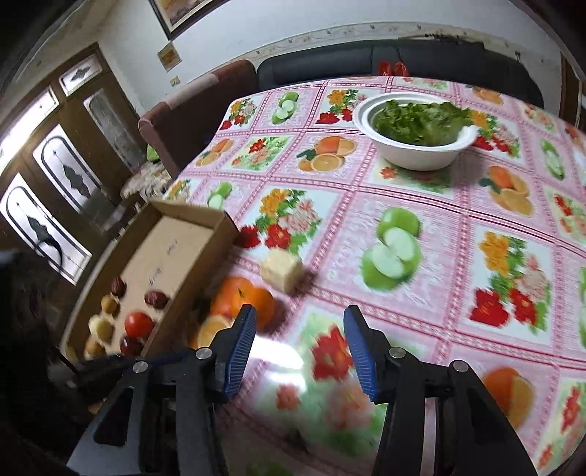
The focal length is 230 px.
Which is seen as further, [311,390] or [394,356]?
[311,390]

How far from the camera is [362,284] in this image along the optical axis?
17.7 cm

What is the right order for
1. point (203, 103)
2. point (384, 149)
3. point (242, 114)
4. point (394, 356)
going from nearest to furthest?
1. point (394, 356)
2. point (384, 149)
3. point (242, 114)
4. point (203, 103)

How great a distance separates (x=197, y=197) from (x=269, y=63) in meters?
1.47

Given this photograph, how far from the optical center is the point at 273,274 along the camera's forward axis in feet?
0.58

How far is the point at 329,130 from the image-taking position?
318 millimetres

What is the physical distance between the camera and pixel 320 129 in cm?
32.6

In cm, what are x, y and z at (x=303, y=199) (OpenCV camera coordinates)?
(0.5, -6.0, 25.1)

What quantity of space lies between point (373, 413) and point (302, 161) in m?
0.30

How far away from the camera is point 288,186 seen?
273 mm

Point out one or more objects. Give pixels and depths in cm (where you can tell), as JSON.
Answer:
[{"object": "dark sofa", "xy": [406, 59]}, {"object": "tangerine", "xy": [261, 304], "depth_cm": 16.6}, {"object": "armchair", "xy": [190, 114], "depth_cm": 107.4}]

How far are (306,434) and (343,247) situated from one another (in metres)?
0.16

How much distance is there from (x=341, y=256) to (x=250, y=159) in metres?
0.24

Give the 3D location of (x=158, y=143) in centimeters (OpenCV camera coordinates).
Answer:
(-81.9, -63.3, 101.1)

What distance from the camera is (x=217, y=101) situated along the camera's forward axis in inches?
47.15

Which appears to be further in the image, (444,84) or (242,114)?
(242,114)

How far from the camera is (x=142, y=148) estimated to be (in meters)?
2.39

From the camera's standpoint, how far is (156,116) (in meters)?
0.90
